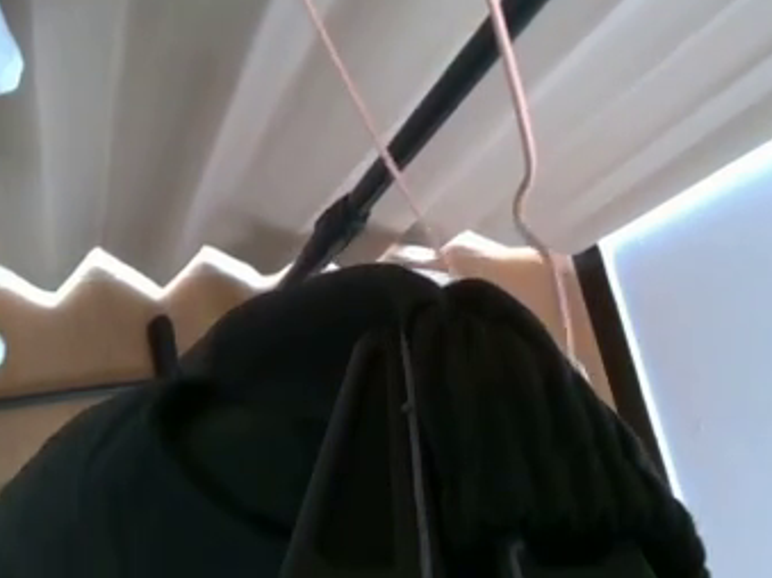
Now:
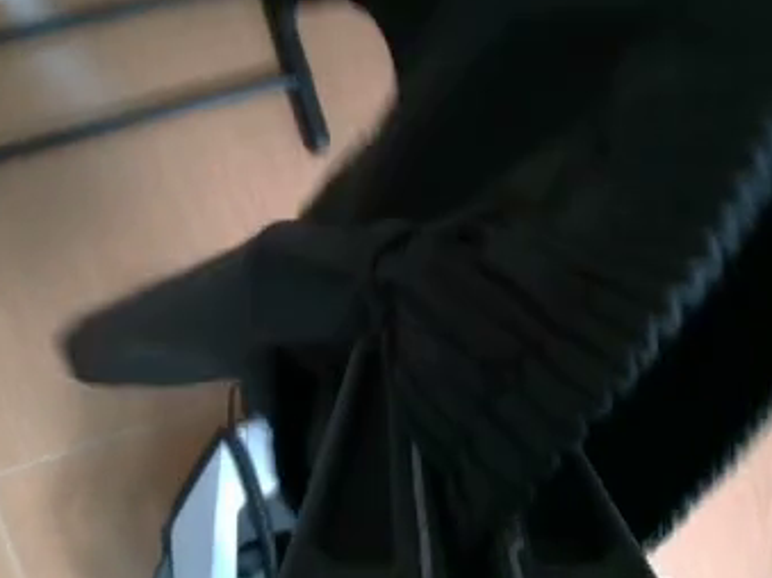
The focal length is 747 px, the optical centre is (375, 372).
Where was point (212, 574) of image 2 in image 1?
out of view
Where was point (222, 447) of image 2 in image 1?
out of view
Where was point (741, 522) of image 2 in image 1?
out of view
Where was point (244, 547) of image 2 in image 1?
out of view
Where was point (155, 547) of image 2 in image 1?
out of view
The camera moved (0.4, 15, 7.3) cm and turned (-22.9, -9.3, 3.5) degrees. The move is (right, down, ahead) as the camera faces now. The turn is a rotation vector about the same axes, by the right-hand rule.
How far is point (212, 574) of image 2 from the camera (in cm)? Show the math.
Same point in image 1: out of view, so can't triangulate
Depth by eye: about 98.2 cm
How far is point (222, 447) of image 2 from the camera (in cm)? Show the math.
Same point in image 1: out of view, so can't triangulate
Depth by eye: about 97.6 cm
